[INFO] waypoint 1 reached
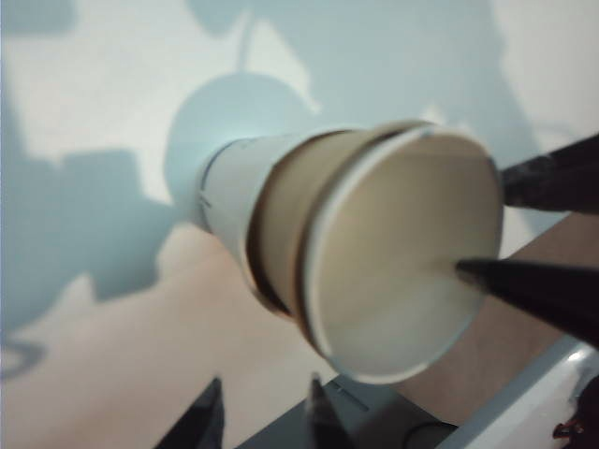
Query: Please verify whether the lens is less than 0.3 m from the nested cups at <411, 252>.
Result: Yes
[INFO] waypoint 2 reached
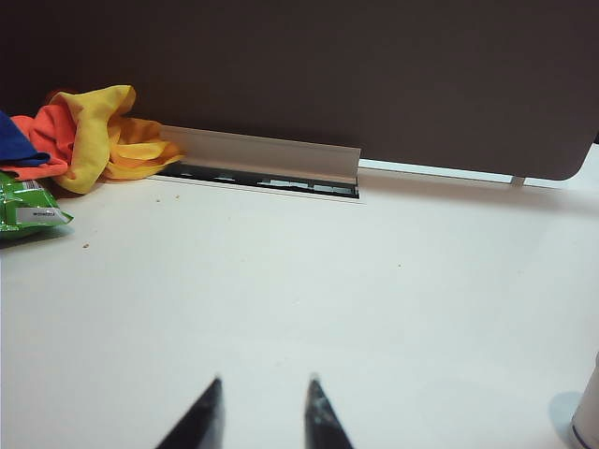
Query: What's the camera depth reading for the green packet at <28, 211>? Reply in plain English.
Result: Its depth is about 0.512 m.
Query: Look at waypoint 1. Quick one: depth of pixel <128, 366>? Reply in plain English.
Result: I'd say 0.205 m.
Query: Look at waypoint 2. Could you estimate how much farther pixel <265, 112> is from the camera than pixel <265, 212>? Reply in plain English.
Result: 0.112 m farther.
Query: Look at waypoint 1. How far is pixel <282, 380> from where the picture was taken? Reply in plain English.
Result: It's about 0.258 m away.
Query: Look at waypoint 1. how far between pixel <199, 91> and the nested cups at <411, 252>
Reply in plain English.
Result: Close to 0.118 m.
